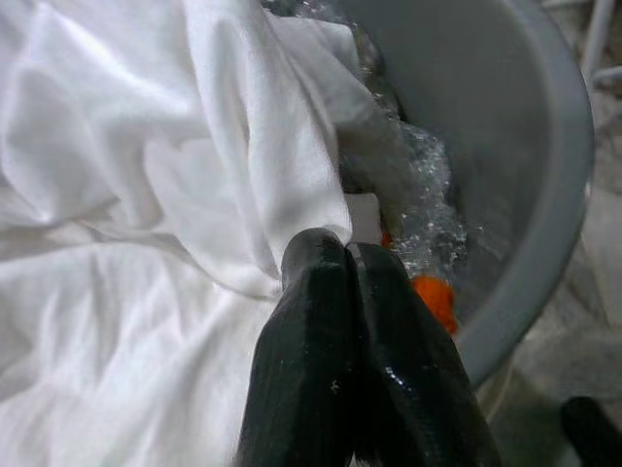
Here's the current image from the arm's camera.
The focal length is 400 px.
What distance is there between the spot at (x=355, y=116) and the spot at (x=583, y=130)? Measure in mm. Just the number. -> 100
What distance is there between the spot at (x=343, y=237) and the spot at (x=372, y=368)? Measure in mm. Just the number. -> 50
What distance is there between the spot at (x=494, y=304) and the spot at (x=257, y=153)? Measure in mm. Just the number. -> 88
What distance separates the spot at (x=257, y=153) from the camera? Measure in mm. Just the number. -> 108
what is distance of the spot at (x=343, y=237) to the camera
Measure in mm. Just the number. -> 105
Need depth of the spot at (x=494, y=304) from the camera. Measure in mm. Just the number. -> 125
